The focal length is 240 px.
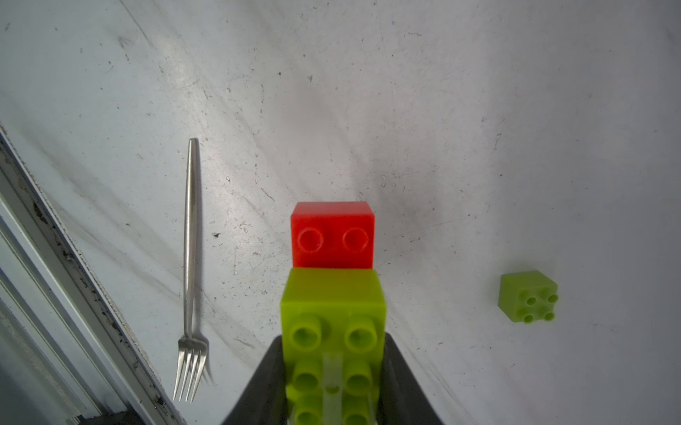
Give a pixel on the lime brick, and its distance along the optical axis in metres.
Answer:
(332, 305), 0.077 metres

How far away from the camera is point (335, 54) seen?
0.153 metres

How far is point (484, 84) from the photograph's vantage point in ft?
0.523

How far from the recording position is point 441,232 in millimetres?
193

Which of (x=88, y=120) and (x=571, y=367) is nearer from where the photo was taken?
(x=88, y=120)

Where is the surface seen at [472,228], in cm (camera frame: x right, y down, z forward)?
(11.5, 1.3, 19.2)

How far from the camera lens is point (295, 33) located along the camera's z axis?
149 mm

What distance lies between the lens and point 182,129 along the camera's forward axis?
167mm

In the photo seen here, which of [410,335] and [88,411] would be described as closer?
[410,335]

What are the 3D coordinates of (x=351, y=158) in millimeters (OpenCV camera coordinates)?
(15, -37, 174)

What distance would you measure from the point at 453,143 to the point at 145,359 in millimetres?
328

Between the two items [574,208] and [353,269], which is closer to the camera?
[353,269]

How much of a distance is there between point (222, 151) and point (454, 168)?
17.0cm

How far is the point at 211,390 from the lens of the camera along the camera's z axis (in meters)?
0.245

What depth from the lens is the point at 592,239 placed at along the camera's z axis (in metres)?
0.196

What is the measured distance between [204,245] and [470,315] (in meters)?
0.242

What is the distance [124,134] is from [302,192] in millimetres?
129

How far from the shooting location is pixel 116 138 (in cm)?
16.8
